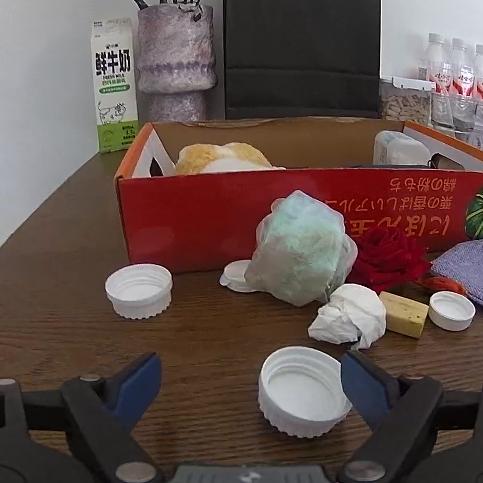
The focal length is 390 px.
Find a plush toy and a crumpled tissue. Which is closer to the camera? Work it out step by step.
Plush toy: pixel (224, 158), depth ≈ 33.0 cm
Crumpled tissue: pixel (352, 315), depth ≈ 19.3 cm
Comparison: 19.3 < 33.0
Answer: crumpled tissue
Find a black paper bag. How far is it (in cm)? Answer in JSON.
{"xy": [302, 37], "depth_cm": 54.9}
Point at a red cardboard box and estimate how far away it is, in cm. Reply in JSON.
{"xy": [203, 215], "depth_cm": 24.6}
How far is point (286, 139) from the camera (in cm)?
45.6
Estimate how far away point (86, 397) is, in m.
0.082
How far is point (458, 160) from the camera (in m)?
0.367
